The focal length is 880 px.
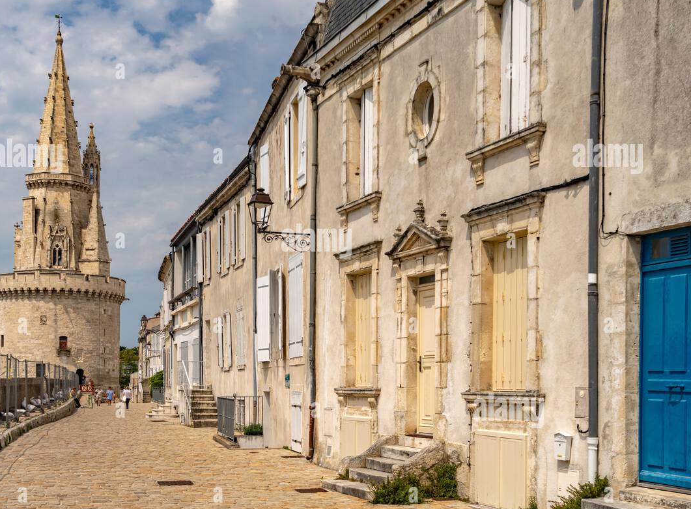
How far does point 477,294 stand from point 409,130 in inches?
109

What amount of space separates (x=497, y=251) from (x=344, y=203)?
4039 millimetres

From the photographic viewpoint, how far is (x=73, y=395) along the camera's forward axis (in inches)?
1781

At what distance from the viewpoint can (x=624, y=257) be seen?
291 inches

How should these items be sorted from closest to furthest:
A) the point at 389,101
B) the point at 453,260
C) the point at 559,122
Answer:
the point at 559,122, the point at 453,260, the point at 389,101

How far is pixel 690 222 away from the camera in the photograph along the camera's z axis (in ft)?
22.2

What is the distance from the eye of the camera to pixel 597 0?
7.83m

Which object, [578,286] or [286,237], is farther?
[286,237]

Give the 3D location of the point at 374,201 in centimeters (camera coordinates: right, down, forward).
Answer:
(40, -73, 1225)

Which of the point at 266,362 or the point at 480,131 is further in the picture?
the point at 266,362

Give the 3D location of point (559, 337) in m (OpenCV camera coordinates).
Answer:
(1.97, 0.77, 8.19)

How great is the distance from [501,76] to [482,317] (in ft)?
8.61

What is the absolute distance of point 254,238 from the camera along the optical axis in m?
19.3

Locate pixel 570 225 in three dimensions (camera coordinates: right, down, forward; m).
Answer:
(2.06, -0.27, 8.13)

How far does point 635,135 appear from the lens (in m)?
7.33

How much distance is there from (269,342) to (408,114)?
7.49 m

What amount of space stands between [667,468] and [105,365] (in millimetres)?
67602

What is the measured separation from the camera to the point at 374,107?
12.5m

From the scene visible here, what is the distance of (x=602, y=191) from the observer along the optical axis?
772 cm

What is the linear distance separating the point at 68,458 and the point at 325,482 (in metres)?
6.02

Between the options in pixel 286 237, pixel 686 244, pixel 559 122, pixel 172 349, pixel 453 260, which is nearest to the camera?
pixel 686 244

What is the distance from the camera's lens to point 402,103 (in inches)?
459

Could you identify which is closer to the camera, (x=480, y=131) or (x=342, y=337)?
(x=480, y=131)
